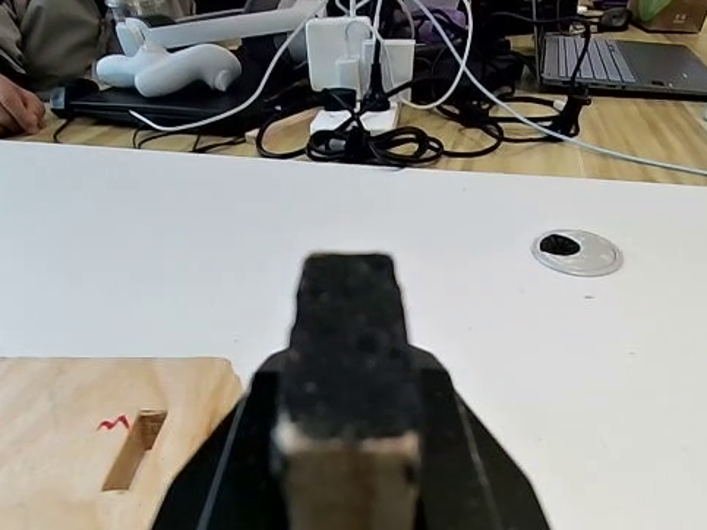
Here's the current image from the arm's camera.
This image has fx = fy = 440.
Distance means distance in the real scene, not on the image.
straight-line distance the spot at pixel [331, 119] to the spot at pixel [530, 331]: 14 inches
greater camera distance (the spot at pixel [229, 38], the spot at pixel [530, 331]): the spot at pixel [229, 38]
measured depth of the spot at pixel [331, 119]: 21 inches
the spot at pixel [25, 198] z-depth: 17 inches
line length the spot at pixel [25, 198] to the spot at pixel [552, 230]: 18 inches
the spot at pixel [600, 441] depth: 8 inches
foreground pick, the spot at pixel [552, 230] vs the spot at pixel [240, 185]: the spot at pixel [552, 230]
